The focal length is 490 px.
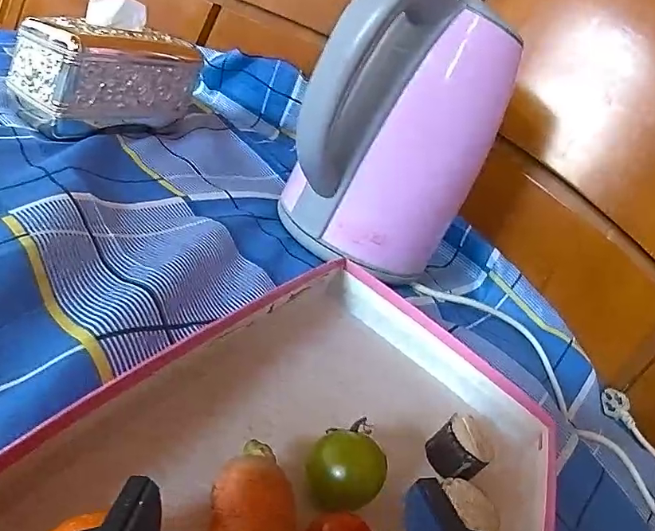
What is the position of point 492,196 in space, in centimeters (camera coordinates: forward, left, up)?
(55.5, -19.4, 8.7)

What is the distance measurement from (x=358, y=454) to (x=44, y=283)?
0.172m

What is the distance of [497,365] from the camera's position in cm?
37.9

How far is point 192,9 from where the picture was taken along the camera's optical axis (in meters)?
0.736

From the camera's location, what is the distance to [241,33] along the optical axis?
2.308ft

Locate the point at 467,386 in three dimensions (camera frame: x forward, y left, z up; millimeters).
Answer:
(319, -97, -80)

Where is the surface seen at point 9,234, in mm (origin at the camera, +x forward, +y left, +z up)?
(229, 172, 24)

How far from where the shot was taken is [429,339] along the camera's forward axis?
0.327 metres

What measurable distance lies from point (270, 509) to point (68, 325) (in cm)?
13.0

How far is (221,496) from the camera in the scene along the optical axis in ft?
0.478

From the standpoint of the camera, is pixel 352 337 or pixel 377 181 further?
pixel 377 181

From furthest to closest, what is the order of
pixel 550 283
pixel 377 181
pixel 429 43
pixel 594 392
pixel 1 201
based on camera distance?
1. pixel 550 283
2. pixel 594 392
3. pixel 377 181
4. pixel 429 43
5. pixel 1 201

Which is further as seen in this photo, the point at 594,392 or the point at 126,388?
the point at 594,392

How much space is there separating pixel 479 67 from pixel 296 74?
36.6 centimetres

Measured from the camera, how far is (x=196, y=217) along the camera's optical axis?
364mm

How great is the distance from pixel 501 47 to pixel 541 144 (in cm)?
21.2

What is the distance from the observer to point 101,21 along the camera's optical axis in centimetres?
39.6

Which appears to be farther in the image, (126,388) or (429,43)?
(429,43)

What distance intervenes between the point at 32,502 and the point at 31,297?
11.3 centimetres

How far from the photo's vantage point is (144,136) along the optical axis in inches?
18.63

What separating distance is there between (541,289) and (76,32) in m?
0.548

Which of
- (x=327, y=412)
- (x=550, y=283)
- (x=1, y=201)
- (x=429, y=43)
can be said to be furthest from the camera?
(x=550, y=283)

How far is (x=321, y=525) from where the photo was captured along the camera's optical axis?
15.5 cm
